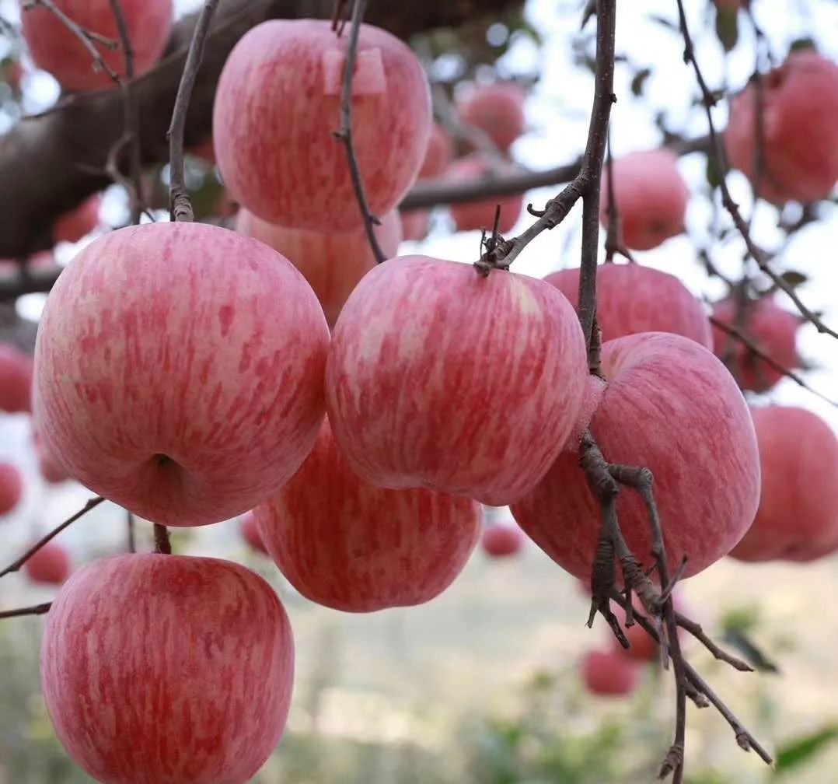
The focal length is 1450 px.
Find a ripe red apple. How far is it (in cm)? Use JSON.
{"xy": [182, 372], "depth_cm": 39.9}
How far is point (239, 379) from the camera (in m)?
0.404
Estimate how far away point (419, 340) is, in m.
0.398
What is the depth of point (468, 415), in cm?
40.0
